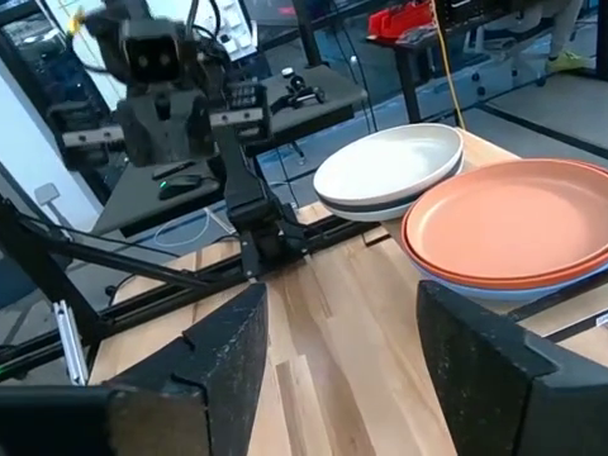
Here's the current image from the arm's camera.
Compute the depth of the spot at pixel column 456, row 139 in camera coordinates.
approximately 52.5 centimetres

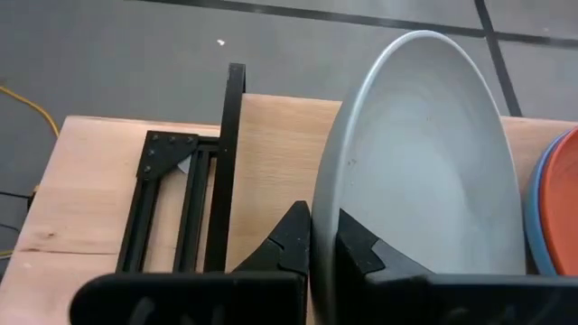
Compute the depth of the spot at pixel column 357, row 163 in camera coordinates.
approximately 12.9 centimetres

